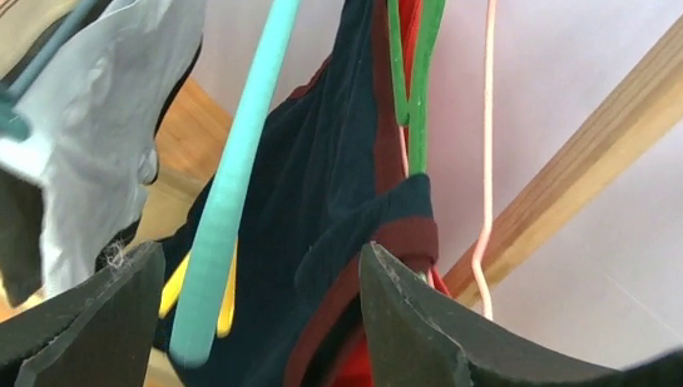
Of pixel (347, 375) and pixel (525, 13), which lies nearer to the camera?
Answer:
Pixel (347, 375)
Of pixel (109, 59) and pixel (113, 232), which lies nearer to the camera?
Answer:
Pixel (109, 59)
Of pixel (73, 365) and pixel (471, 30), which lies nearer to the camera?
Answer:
Pixel (73, 365)
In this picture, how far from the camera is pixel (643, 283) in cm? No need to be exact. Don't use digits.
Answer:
Fifty centimetres
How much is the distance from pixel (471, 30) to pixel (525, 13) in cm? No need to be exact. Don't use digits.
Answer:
Six centimetres
